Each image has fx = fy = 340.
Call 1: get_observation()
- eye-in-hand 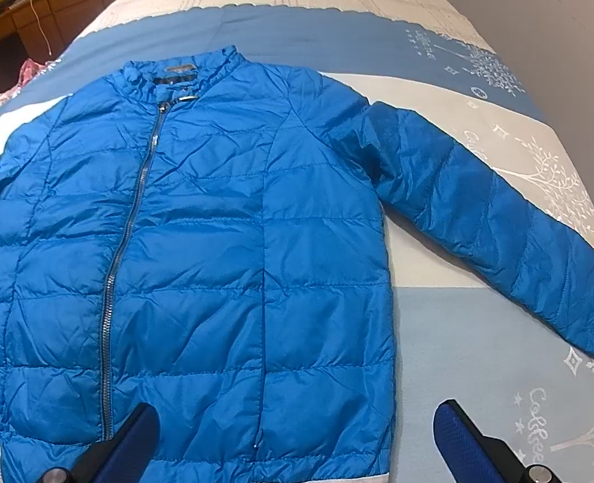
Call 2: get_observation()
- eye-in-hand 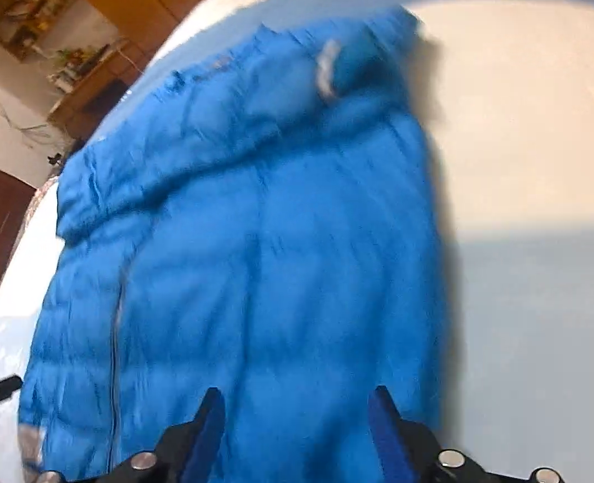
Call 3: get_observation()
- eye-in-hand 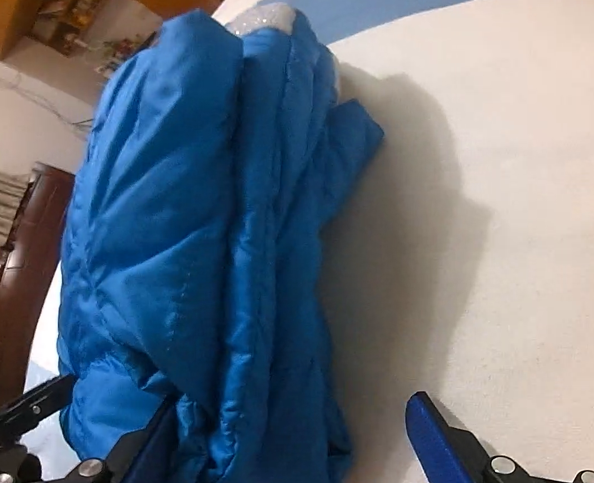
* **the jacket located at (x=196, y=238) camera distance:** 9.8 cm.
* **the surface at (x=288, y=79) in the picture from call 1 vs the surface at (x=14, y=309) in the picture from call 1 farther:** The surface at (x=288, y=79) in the picture from call 1.
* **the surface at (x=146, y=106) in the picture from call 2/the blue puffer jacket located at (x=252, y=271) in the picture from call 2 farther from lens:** The surface at (x=146, y=106) in the picture from call 2.
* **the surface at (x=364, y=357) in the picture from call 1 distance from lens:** 25.1 cm.
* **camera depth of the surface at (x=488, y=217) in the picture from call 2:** 17.8 cm.
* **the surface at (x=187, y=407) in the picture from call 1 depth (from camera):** 22.3 cm.
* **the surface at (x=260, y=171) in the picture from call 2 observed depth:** 25.0 cm.
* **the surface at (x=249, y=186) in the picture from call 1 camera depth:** 33.4 cm.
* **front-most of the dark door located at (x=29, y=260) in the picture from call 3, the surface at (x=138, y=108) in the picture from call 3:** The surface at (x=138, y=108) in the picture from call 3.
